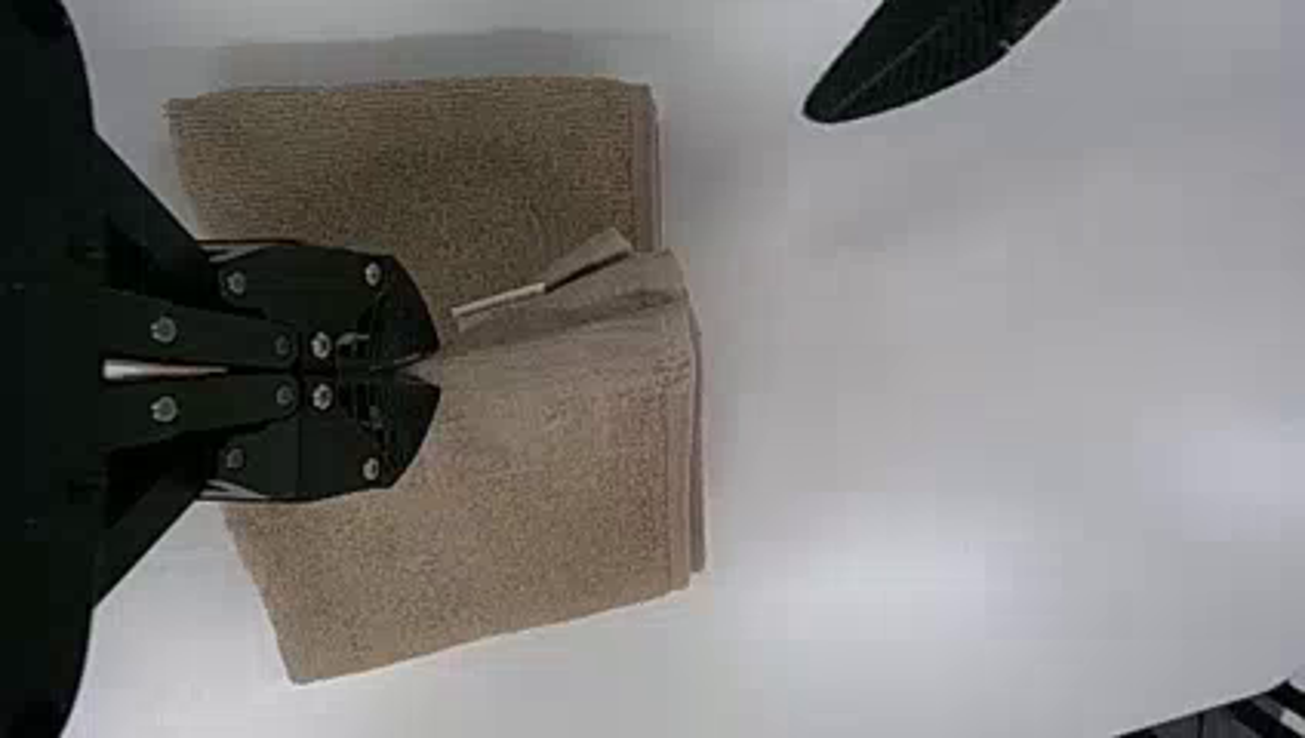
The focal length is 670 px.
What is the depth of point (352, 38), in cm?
24.8
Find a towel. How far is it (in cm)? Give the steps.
Pixel: (521, 493)
Opposite edges: (411, 86), (490, 633)
Span in pixels = √((490 - 411)² + (633 - 86)²) = 553 px
True span ≈ 21.0 cm
Distance = focal length · true span / span in pixels = 670 · 21.0 / 553 = 25.4 cm
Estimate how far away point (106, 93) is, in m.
0.233
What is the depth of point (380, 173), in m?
0.245
